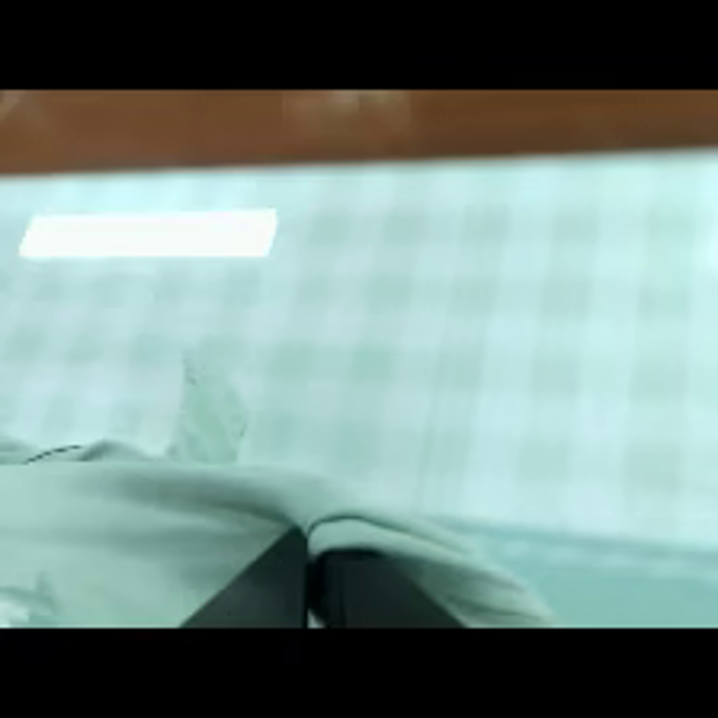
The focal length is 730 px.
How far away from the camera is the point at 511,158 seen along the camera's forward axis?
2.324 ft

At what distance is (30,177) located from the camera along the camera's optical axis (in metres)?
0.894

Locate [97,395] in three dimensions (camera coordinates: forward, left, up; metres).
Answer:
(0.726, 0.211, 0.004)

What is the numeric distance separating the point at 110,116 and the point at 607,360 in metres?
0.634

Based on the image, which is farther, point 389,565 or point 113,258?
point 113,258

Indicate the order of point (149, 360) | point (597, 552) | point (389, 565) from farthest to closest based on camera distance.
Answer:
point (149, 360)
point (597, 552)
point (389, 565)

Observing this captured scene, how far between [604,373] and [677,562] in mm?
156

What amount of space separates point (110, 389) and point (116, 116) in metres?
0.359

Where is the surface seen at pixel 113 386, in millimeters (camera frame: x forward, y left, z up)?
(726, 195, 14)

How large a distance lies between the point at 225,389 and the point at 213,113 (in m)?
0.349

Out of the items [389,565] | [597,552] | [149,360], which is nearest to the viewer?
[389,565]

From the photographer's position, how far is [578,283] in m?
0.630

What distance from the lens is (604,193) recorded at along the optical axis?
2.175 ft

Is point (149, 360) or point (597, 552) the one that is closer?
point (597, 552)

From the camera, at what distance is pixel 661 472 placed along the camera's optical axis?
21.36 inches

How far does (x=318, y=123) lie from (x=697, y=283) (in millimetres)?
410

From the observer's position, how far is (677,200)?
641 millimetres

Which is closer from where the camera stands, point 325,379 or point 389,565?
point 389,565

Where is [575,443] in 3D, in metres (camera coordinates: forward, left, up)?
(0.570, -0.205, -0.034)

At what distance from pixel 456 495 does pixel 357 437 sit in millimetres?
98

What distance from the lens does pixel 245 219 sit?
0.767 m

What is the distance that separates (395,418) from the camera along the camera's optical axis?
24.57 inches

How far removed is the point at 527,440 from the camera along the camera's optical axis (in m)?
0.583
